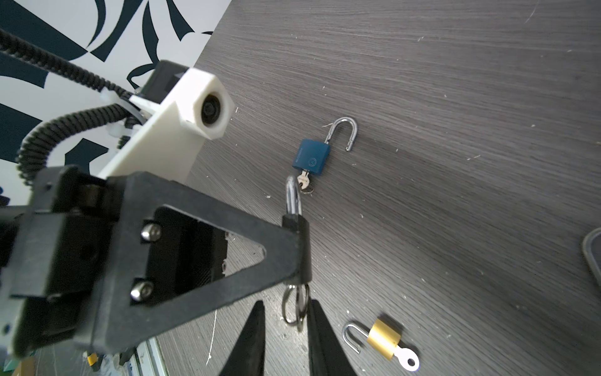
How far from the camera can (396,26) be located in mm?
252

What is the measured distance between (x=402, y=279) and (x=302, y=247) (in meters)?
0.137

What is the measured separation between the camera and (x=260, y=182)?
0.293 m

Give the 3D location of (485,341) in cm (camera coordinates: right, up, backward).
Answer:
(13.6, -9.7, -14.4)

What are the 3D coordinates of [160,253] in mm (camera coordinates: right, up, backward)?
(-54, -25, -90)

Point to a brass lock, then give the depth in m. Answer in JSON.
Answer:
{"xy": [383, 338], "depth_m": 0.165}

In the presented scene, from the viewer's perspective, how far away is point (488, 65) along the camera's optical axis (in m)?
0.191

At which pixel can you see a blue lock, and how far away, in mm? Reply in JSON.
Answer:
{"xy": [310, 159], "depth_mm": 244}

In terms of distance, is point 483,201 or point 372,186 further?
point 372,186

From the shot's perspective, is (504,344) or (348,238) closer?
(504,344)

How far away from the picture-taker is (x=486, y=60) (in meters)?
0.193

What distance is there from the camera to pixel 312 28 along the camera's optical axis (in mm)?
329

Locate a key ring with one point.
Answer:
(298, 309)

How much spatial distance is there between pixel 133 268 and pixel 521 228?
0.782 feet

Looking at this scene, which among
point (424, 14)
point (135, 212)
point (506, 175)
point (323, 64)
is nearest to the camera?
point (135, 212)

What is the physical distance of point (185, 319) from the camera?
0.080 meters

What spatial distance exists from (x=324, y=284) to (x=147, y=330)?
16.4 cm

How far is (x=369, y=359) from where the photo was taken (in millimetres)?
174

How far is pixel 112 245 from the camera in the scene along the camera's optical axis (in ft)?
0.274

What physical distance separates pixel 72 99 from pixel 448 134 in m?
0.679
